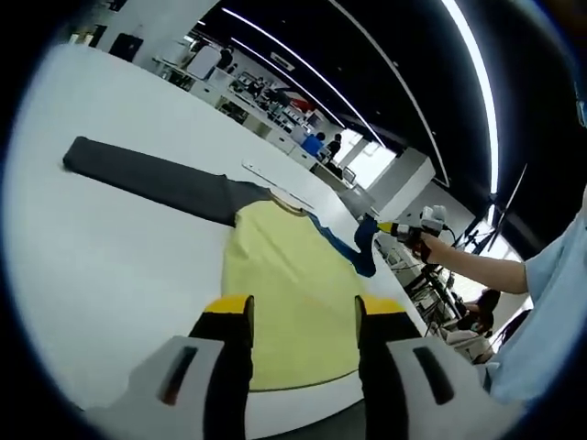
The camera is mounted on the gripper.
Can you tell how far the spot at 389,218 is from the camera (meters)? Round it.
Answer:
4.46 meters.
As seen in the photo, which lies farther from the camera: the spot at 386,278 or the spot at 253,93?
Answer:
The spot at 253,93.
What's the straight distance from the spot at 253,93 over to the spot at 248,332 (meters)? Round it.
Answer:
6.07 meters.
depth of the spot at 248,332
Report lengths in meters. Round it.
Answer:
0.08 meters.
For this image, determine the depth of the spot at 206,115. Report lengths in meters. Round it.
Answer:
0.68 meters.
What's the depth to the spot at 215,240 (meters)? Round it.
Answer:
0.25 meters.
Let me know the depth of the spot at 304,291. Report lengths in meters. Round it.
Answer:
0.29 meters.
how far apart the spot at 389,218 and the spot at 304,291
Report lengths in meters. Round it.
Answer:
4.68 meters.
